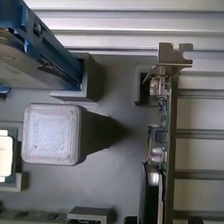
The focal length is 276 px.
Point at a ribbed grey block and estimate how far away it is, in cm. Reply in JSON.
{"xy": [53, 134], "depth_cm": 12.8}
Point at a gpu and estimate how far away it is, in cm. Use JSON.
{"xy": [161, 152], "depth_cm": 19.4}
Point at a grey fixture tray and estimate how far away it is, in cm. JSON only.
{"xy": [107, 179], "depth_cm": 26.7}
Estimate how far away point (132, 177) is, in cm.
26.6
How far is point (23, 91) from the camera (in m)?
0.275
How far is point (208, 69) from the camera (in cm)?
27.3
